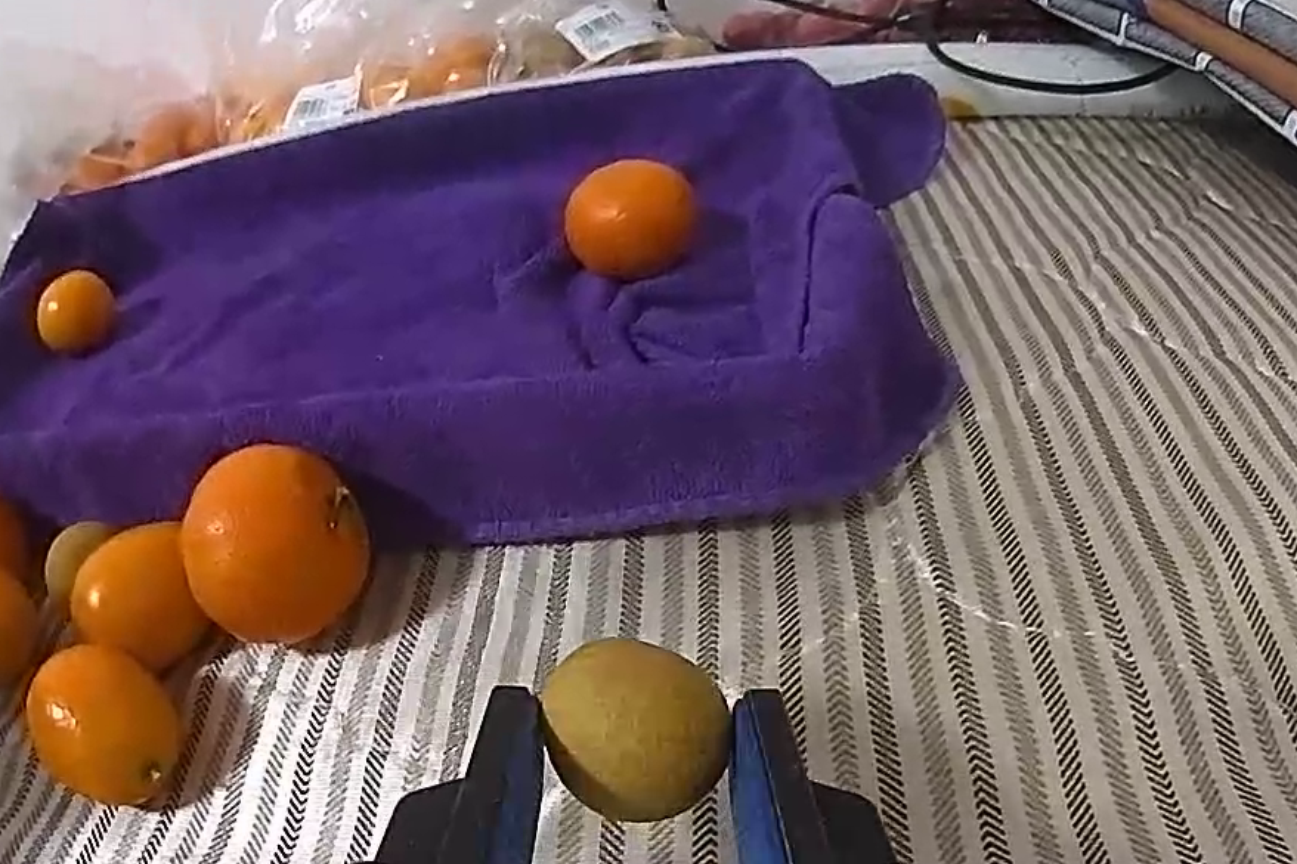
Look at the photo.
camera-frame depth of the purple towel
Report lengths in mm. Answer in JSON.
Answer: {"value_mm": 282}
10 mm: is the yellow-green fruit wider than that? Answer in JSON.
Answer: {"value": true}
